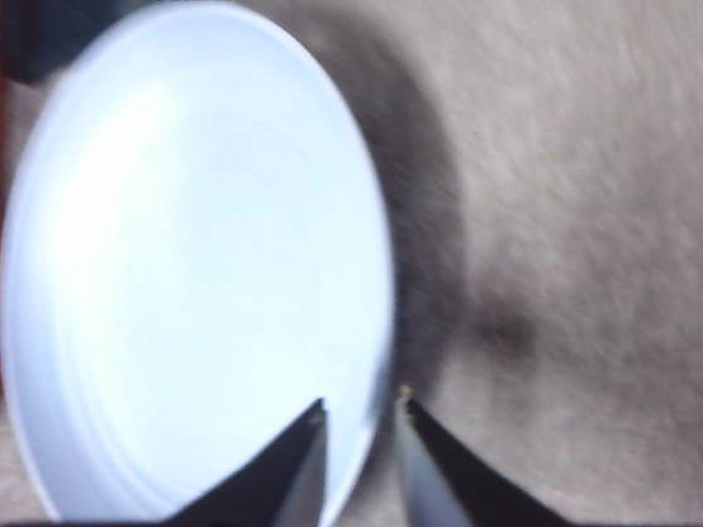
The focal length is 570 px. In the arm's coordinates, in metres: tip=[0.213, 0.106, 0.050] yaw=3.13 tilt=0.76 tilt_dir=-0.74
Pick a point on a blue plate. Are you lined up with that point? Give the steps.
Blue plate: pixel (189, 255)
Going straight down, the gripper lands at: (455, 424)
Gap right in the picture ≈ -0.102 m
Gap up in the picture ≈ 0.056 m
Picture right, in the arm's axes = (cos(yaw), sin(yaw)) = (cos(3.13), sin(3.13)) = (-1.000, 0.012)
Picture up, in the arm's axes = (-sin(yaw), cos(yaw)) = (-0.012, -1.000)
Move = gap right · picture right + gap up · picture up = -0.102 · (-1.000, 0.012) + 0.056 · (-0.012, -1.000) = (0.101, -0.057) m
New position = tip + move = (0.213, 0.106) + (0.101, -0.057) = (0.314, 0.049) m
Length of the move = √(0.101² + (-0.057)²) = 0.116 m
Lined up (within 0.02 m)? 0.116 ≥ 0.02, so no
